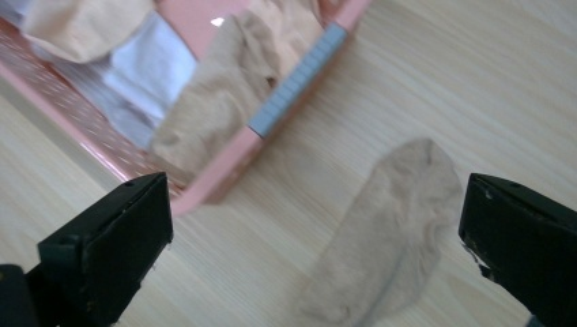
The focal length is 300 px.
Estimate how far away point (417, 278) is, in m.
0.22
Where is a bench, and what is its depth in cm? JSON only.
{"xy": [478, 82], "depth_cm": 24.5}
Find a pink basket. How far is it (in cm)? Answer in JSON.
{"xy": [225, 169], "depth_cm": 15.8}
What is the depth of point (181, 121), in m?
0.23
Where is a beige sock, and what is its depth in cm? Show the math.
Location: (384, 236)
Edges: (342, 220), (430, 274)
Apparent size = sqrt((430 - 342)^2 + (274 - 220)^2) = 103 px
True size: about 7.5 cm
Distance = focal length * true size / apparent size = 300 * 7.5 / 103 = 21.8 cm
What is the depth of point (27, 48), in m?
0.26
